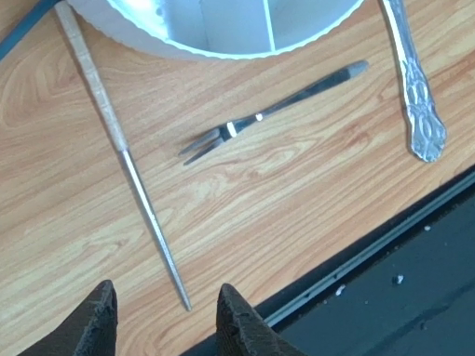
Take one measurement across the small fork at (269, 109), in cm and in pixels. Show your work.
True size ≈ 12.1 cm
Opposite edges: (185, 154), (363, 60)
Size in the image = √((363 − 185)² + (154 − 60)²) = 201 px
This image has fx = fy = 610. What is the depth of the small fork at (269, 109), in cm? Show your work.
Depth = focal length × true size / size in the image = 610 × 12.1 / 201 = 36.7 cm
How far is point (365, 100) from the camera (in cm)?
36.3
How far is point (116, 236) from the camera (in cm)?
33.8
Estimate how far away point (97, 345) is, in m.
0.104
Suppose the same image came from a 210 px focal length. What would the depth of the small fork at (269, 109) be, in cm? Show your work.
Depth = focal length × true size / size in the image = 210 × 12.1 / 201 = 12.6 cm
